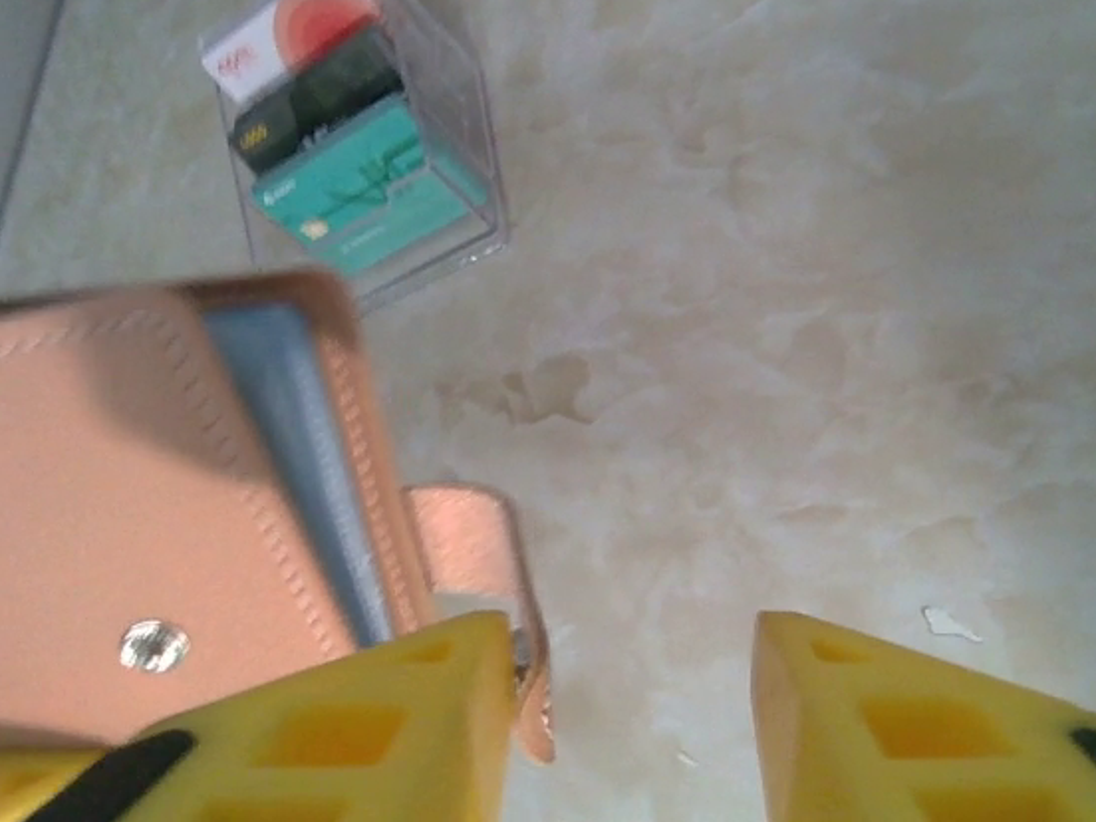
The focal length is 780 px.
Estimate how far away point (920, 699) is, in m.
0.070
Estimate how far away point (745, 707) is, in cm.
24.3
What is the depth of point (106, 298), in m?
0.090
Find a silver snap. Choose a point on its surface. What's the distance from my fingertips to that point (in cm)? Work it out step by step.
Where the fingertips would meet: at (635, 650), depth ≈ 9.3 cm
Silver snap: at (155, 646), depth ≈ 11.2 cm
Forward = object depth - fingertip depth = 11.2 - 9.3 = 1.9 cm
Right of the fingertips ≈ -6.9 cm
Down from the fingertips ≈ 0.7 cm
Distance = sqrt(forward^2 + right^2 + down^2) = sqrt(1.9^2 + (-6.9)^2 + 0.7^2) = 7.2 cm
